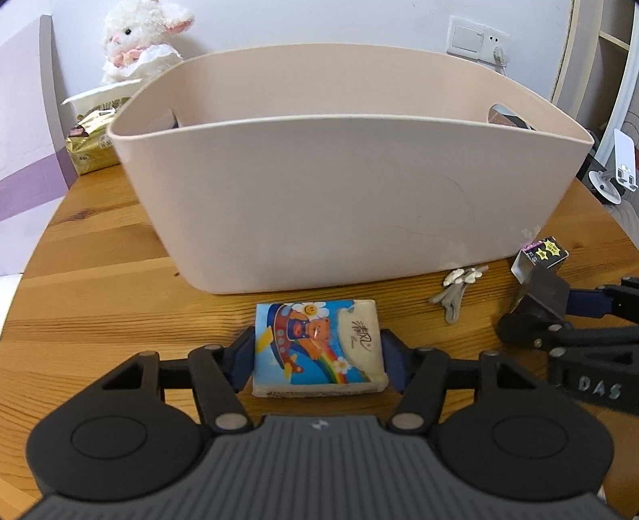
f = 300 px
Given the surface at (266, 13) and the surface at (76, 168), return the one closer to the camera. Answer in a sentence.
From the camera's viewpoint, the closer of the surface at (266, 13) and the surface at (76, 168) is the surface at (76, 168).
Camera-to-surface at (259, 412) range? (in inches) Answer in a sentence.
The camera is separated from the surface at (259, 412) by 5.4 inches.
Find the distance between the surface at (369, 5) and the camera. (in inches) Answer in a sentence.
From the lens, the surface at (369, 5) is about 15.6 inches away.
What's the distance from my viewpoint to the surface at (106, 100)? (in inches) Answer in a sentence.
The z-distance from the camera to the surface at (106, 100) is 10.8 inches.
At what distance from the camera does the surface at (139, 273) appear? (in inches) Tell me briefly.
The scene depth at the surface at (139, 273) is 7.8 inches.
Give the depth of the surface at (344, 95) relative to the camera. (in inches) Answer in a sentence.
Along the camera's viewing axis, the surface at (344, 95) is 10.5 inches out.
